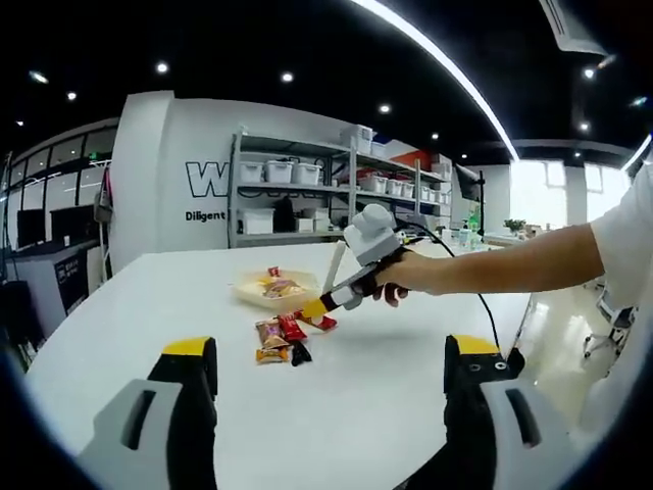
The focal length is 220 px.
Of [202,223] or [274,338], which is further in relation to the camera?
[202,223]

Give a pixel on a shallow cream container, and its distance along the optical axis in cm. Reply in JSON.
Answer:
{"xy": [275, 288], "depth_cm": 49.3}

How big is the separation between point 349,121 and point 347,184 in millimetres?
1235

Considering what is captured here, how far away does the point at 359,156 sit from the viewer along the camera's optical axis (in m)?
2.92

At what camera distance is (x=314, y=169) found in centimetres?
250.6

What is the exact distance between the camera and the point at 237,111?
7.761 feet

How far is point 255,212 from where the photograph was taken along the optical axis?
236.1 centimetres

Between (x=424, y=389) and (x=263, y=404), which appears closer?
(x=263, y=404)

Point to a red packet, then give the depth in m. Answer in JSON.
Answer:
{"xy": [324, 323], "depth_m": 0.362}

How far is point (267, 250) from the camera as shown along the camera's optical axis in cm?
111.5

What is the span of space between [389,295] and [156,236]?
9.269 feet

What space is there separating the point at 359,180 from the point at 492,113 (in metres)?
2.44

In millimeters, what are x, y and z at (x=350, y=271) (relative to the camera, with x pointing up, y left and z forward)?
(-90, -67, 753)

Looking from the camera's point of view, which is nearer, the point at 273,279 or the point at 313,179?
the point at 273,279

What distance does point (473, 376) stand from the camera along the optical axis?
6.2 cm

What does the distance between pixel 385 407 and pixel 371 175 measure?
318.7 centimetres

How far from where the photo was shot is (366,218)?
0.971ft

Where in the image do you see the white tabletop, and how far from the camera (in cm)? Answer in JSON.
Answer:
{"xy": [367, 398], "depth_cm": 19.8}

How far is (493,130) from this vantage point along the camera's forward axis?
3062 mm

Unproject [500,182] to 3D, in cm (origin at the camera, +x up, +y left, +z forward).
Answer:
(148.4, -398.0, 375.8)
